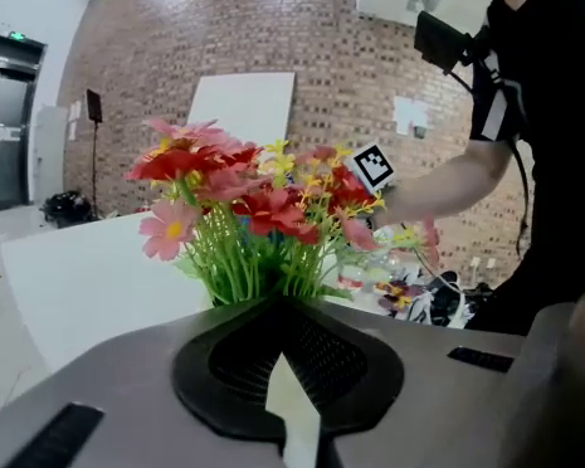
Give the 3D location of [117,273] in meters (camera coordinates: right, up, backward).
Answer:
(-0.288, -0.077, -0.249)

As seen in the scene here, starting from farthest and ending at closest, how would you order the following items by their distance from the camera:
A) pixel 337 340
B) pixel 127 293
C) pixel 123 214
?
pixel 123 214 > pixel 127 293 > pixel 337 340

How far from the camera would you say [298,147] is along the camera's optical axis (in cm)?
139.6

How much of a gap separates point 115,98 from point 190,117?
1.518 m

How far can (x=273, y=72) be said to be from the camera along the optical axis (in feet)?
4.031

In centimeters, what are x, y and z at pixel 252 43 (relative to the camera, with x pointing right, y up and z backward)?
(-33.5, 166.2, -115.4)

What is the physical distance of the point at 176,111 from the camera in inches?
55.74

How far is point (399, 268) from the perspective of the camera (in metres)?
1.391

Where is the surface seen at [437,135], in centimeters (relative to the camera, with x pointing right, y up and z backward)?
(119.0, 75.2, -121.4)

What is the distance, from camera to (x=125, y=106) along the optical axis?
4.767ft

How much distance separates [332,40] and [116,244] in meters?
1.927

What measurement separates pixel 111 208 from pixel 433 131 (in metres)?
3.605

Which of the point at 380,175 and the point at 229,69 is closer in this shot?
the point at 380,175

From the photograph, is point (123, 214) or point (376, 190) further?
point (123, 214)

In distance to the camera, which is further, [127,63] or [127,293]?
[127,63]

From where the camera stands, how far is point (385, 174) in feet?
0.818

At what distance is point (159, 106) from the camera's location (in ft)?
4.649

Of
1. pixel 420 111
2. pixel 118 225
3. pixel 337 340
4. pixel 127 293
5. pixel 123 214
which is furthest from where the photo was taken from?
pixel 123 214

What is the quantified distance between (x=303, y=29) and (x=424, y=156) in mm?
1488

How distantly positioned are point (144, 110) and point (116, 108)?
1.925 ft

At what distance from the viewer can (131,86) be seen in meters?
1.371

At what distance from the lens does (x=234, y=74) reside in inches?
47.92

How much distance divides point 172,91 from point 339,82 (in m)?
1.600
